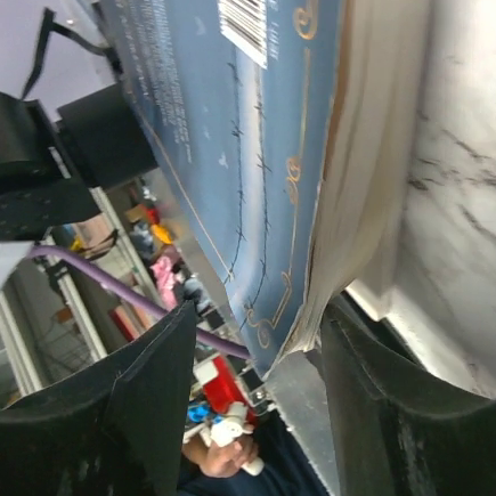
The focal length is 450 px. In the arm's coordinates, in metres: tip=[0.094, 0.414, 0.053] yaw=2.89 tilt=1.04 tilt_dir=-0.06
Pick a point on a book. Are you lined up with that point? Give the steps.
Book: at (273, 84)
Where the gripper would land if it went straight down: (261, 309)
Error right in the picture ≈ -0.015 m, ignoring height (the point only appears right of the landing spot because of the viewpoint)
Error up in the picture ≈ 0.074 m
Picture right, in the arm's axes = (cos(yaw), sin(yaw)) = (cos(2.89), sin(2.89)) = (-0.969, 0.249)
Picture up, in the arm's axes = (-sin(yaw), cos(yaw)) = (-0.249, -0.969)
Move = error right · picture right + error up · picture up = -0.015 · (-0.969, 0.249) + 0.074 · (-0.249, -0.969) = (-0.004, -0.075) m
New position = tip + move = (0.094, 0.414) + (-0.004, -0.075) = (0.090, 0.339) m
Length of the move = √((-0.004)² + (-0.075)²) = 0.075 m
Lined up (within 0.02 m)? 0.075 ≥ 0.02, so no
